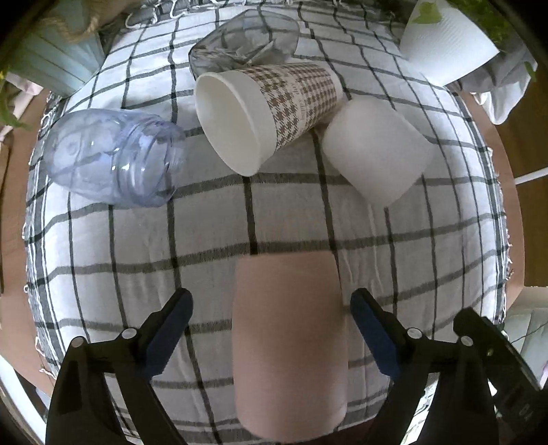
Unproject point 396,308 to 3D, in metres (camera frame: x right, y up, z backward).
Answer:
(0.112, -0.068, -0.155)

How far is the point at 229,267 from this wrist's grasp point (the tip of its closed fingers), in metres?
0.04

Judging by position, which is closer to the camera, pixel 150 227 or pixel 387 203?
pixel 387 203

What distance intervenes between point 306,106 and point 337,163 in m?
0.04

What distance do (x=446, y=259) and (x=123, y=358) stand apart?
0.26m

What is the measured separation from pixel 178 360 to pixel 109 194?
13.5 cm

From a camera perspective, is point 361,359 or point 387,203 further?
point 361,359

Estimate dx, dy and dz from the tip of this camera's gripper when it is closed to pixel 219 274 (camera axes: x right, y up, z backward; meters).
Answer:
(-0.037, 0.004, -0.016)

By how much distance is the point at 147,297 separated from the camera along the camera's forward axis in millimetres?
140

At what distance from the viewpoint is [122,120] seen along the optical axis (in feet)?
0.30

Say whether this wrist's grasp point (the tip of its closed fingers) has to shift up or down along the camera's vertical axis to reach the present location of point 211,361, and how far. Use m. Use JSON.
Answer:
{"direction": "down", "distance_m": 0.068}

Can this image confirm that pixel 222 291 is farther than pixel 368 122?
Yes

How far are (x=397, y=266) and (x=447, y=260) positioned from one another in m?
0.08

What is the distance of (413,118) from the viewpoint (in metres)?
0.18

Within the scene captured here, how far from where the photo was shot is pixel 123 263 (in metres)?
0.14

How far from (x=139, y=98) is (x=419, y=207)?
304mm

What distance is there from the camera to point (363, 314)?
0.09m

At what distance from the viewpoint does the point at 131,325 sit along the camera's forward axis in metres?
0.14

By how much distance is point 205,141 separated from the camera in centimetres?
15.4

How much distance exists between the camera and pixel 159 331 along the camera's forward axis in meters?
0.07

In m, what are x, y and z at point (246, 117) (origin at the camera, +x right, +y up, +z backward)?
(-0.012, 0.055, -0.090)

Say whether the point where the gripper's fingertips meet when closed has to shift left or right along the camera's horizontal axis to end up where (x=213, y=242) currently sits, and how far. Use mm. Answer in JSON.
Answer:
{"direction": "left", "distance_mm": 42}

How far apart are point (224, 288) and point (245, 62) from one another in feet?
0.54

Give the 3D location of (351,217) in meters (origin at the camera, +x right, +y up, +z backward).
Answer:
(0.064, 0.012, -0.159)

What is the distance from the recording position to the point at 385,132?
10.4 centimetres
